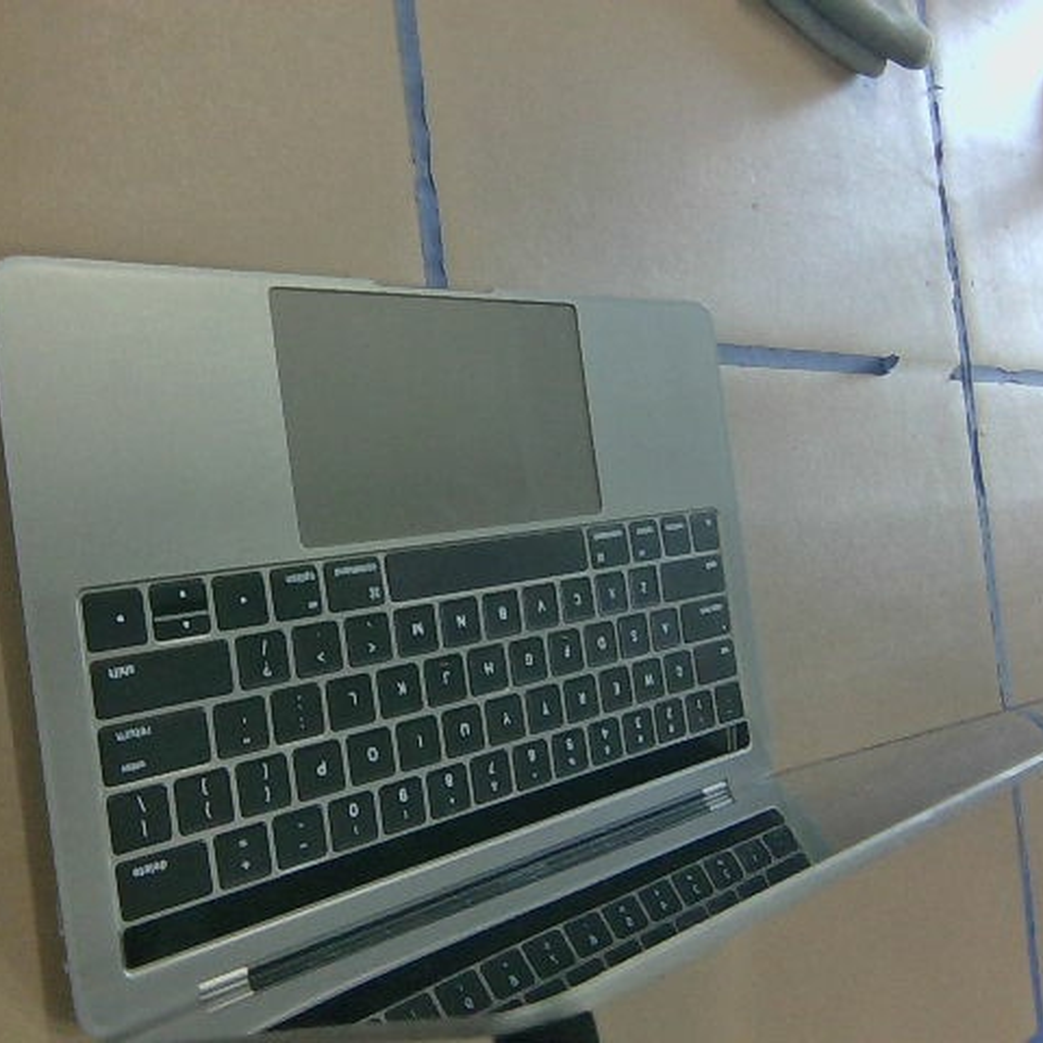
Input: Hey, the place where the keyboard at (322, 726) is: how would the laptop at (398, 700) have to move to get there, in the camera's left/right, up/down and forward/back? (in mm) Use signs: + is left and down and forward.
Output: 23, 5, -18
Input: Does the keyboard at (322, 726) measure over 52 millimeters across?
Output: yes
